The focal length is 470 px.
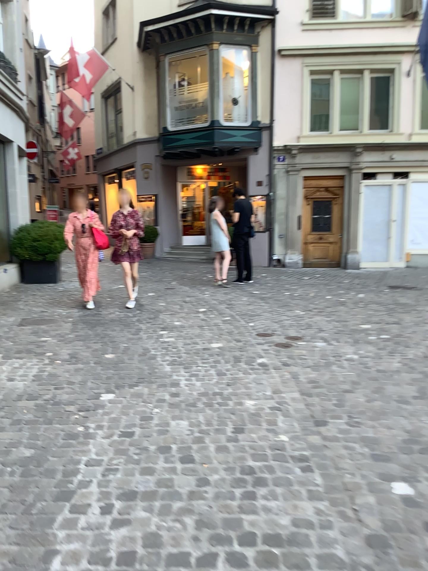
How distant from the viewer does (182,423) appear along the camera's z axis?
117 inches

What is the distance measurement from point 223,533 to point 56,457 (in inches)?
41.9

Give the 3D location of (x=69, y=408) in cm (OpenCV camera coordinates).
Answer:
(-97, 87, 318)

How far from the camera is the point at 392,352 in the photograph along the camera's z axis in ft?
14.6

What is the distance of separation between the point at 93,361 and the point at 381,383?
2.42 m

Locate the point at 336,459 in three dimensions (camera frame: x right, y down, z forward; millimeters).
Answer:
(665, 971, 2547)

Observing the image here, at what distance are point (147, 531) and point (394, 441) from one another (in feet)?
5.01

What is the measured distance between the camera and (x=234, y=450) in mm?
2648

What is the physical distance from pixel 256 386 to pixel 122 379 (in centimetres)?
106

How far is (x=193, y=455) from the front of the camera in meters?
2.59

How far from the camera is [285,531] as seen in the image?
6.50 feet

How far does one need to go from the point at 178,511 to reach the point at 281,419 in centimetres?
113

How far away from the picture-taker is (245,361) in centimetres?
427

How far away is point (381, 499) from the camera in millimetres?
2184

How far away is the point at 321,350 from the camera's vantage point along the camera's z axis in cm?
460

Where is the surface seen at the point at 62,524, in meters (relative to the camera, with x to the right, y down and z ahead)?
(-0.64, 1.04, 2.00)

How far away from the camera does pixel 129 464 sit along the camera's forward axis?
2482 millimetres
